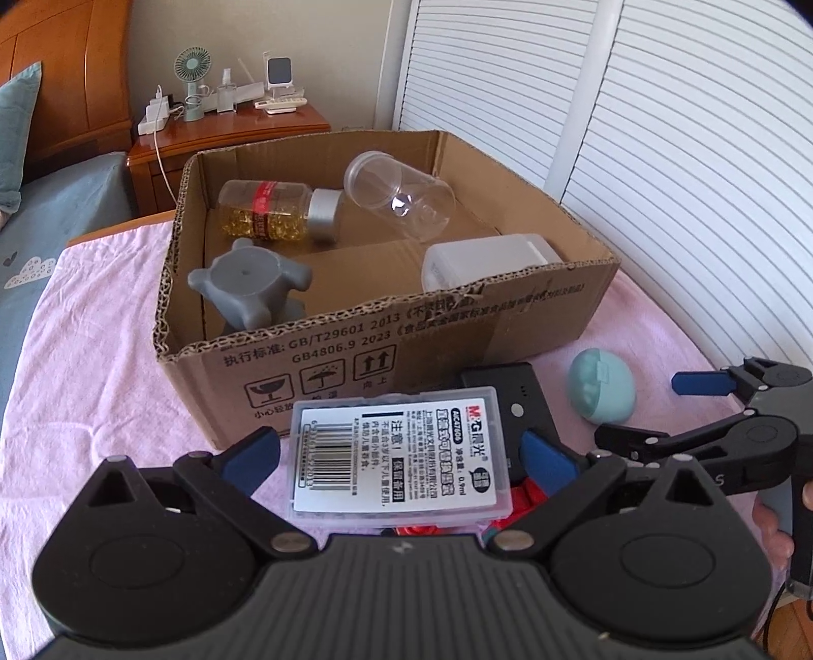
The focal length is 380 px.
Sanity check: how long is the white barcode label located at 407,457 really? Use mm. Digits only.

72

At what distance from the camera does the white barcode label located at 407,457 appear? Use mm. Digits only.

133

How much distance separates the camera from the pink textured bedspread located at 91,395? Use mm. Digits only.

174

